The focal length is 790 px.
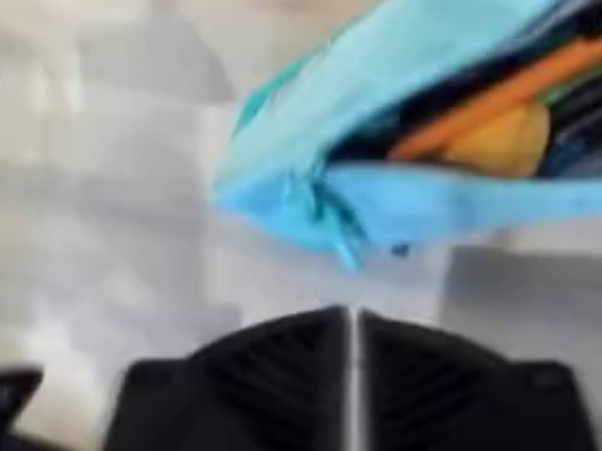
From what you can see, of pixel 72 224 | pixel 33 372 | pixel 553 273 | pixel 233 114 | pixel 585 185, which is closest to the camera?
pixel 585 185

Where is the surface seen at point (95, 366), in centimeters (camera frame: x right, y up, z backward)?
(-10.6, -7.4, -41.2)

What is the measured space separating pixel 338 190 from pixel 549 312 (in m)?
0.118

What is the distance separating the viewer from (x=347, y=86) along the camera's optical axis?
0.859 feet

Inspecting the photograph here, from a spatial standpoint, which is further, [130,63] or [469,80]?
[130,63]

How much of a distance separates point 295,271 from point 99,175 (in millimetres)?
113

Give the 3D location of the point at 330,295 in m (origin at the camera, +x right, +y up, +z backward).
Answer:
(0.013, -0.032, -0.359)

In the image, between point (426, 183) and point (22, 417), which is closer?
point (426, 183)

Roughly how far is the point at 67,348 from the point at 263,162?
0.198m

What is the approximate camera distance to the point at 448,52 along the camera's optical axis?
247mm

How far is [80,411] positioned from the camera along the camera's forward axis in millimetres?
419

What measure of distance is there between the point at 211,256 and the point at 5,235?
0.402 ft

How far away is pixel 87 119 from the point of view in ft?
1.309

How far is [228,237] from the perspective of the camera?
37.6 cm

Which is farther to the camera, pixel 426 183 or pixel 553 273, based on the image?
pixel 553 273

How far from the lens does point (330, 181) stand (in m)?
0.263

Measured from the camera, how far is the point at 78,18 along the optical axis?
0.395m

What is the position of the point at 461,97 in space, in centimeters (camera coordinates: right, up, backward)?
(5.8, 4.6, -28.4)

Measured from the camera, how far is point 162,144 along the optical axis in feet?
1.262

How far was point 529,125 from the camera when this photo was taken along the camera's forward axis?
27.6cm

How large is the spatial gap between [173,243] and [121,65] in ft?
0.294

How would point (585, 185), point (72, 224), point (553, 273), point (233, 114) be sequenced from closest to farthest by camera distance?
point (585, 185), point (553, 273), point (233, 114), point (72, 224)

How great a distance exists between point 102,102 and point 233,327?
0.421 ft
